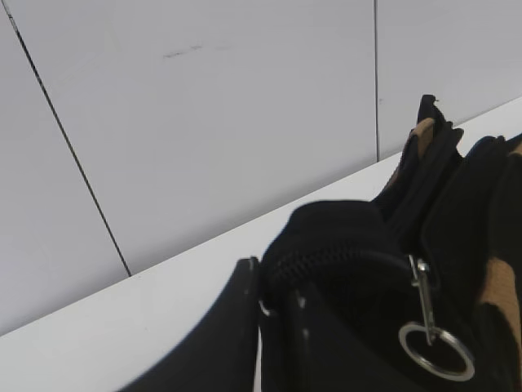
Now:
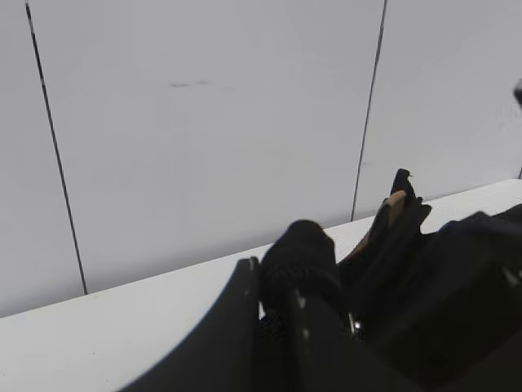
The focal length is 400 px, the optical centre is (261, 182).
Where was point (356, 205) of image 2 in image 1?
[380, 144]
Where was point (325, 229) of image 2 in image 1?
[352, 175]
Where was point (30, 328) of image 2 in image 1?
[84, 315]
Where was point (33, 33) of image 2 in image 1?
[17, 32]
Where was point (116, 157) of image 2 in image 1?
[127, 140]
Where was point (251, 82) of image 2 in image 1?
[247, 37]
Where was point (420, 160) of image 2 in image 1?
[442, 84]
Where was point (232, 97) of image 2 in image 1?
[231, 56]
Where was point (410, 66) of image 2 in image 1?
out of view
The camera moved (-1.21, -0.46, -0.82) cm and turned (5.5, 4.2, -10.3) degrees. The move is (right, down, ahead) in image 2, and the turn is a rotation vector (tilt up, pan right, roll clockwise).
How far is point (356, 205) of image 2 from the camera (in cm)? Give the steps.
Same point in image 1: (380, 144)
Lens distortion: small
With the camera's turn undone = (380, 144) rotated by (-5.5, -4.2, 10.3) degrees = (350, 201)
Parallax in x = 350 - 356 = -6 px, too small to triangulate
Estimated depth ≈ 63.0 cm
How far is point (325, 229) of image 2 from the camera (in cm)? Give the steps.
Same point in image 1: (352, 175)
Lens distortion: small
With the camera's turn undone = (352, 175) rotated by (-5.5, -4.2, 10.3) degrees = (318, 227)
Parallax in x = 318 - 325 = -7 px, too small to triangulate
Estimated depth ≈ 59.4 cm
